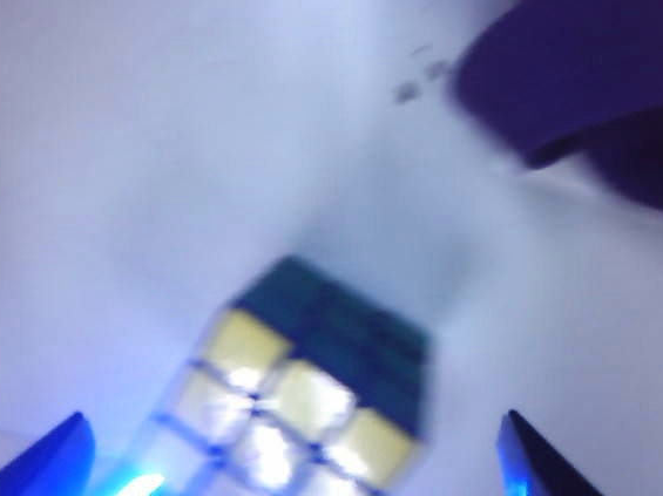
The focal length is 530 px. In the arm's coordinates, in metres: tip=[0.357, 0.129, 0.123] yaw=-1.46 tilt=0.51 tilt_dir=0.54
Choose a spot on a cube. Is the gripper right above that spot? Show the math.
Cube: at (282, 403)
Spot straight below the gripper: (383, 297)
Gap right in the picture ≈ -0.016 m
Gap up in the picture ≈ -0.015 m
Picture right, in the arm's axes = (cos(yaw), sin(yaw)) = (cos(-1.46), sin(-1.46)) = (0.111, -0.994)
Picture up, in the arm's axes = (-sin(yaw), cos(yaw)) = (0.994, 0.111)
Move = gap right × picture right + gap up × picture up = -0.016 × (0.111, -0.994) + (-0.015) × (0.994, 0.111) = (-0.017, 0.014) m
New position = tip + move = (0.357, 0.129) + (-0.017, 0.014) = (0.340, 0.143) m
Distance to move = √((-0.017)² + 0.014²) = 0.022 m
Lined up (within 0.02 m)? 0.022 ≥ 0.02, so no
